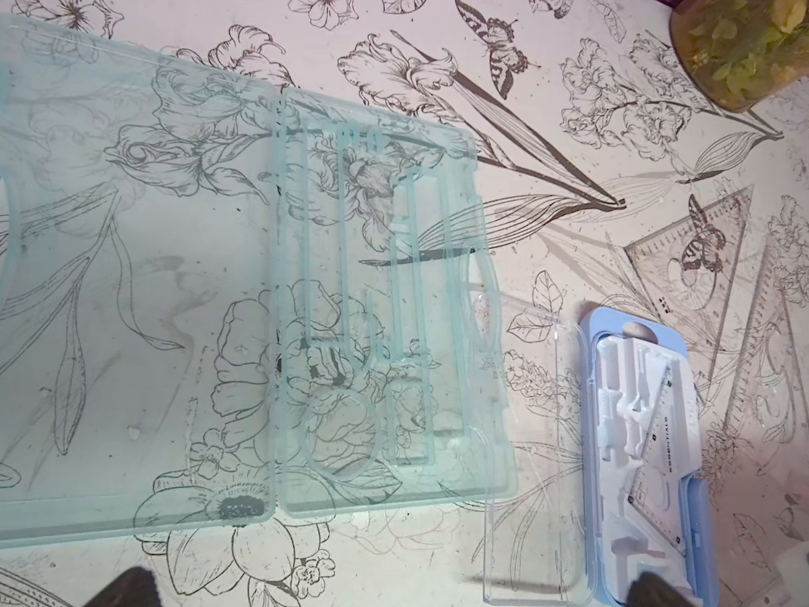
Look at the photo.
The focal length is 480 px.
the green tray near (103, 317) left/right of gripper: left
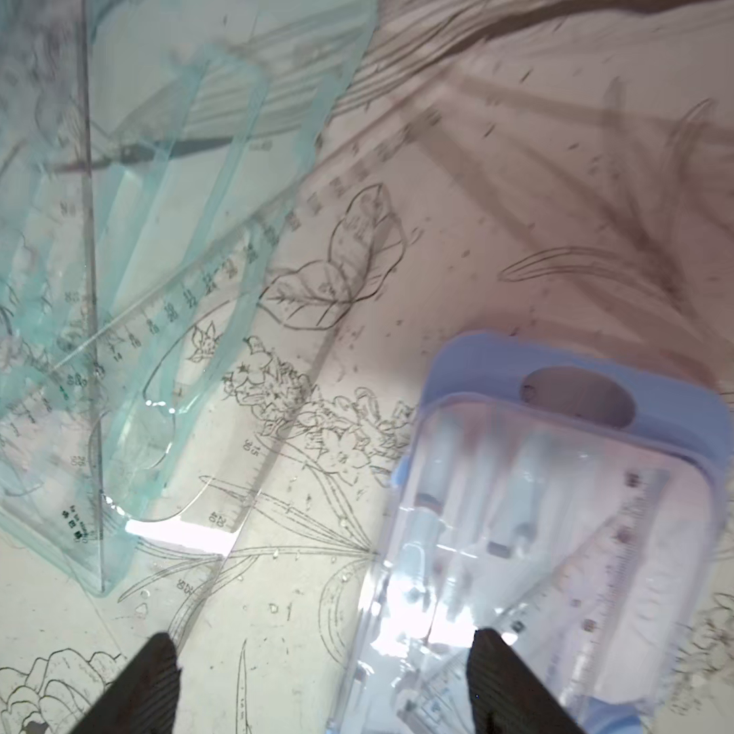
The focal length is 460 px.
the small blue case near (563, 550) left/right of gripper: right
